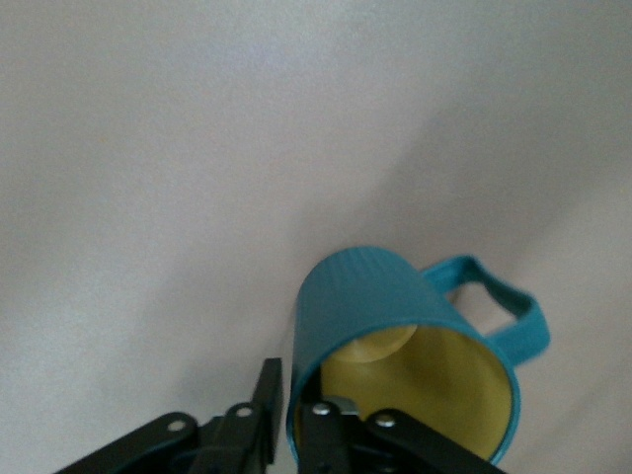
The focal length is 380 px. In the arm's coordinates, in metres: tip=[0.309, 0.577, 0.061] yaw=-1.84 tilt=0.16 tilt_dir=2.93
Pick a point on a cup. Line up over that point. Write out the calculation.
Cup: at (395, 335)
Going straight down, the gripper lands at: (297, 315)
Gap right in the image ≈ 0.056 m
Gap up in the image ≈ -0.011 m
Image right, in the arm's axes = (cos(yaw), sin(yaw)) = (cos(-1.84), sin(-1.84)) = (-0.266, -0.964)
Image up, in the arm's axes = (-sin(yaw), cos(yaw)) = (0.964, -0.266)
Move = gap right · image right + gap up · image up = 0.056 · (-0.266, -0.964) + (-0.011) · (0.964, -0.266) = (-0.026, -0.051) m
Goal = tip + move = (0.309, 0.577) + (-0.026, -0.051) = (0.283, 0.526) m
Length of the move = √((-0.026)² + (-0.051)²) = 0.057 m
Lined up before the move (within 0.02 m)? 0.057 ≥ 0.02, so no
